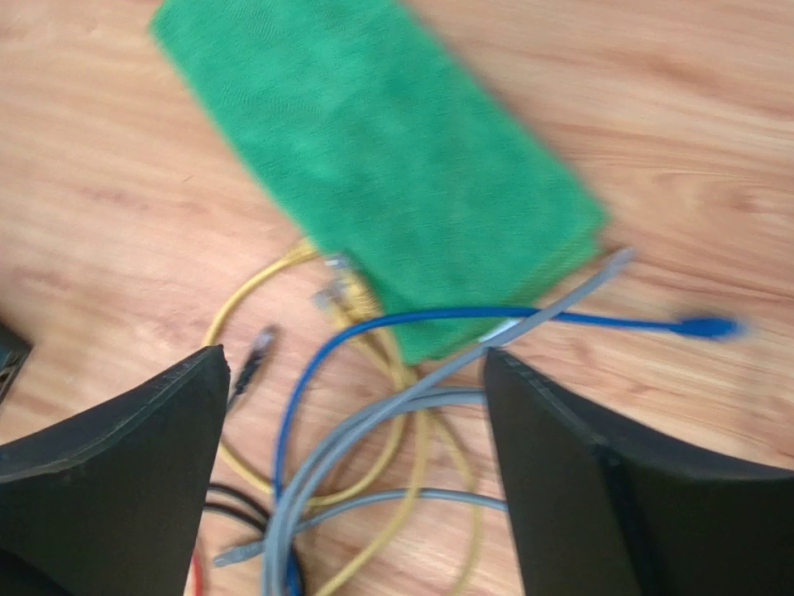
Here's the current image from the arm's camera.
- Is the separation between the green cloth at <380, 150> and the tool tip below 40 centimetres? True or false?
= True
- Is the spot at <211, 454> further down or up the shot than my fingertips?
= Down
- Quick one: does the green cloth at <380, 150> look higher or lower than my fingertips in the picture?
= Higher
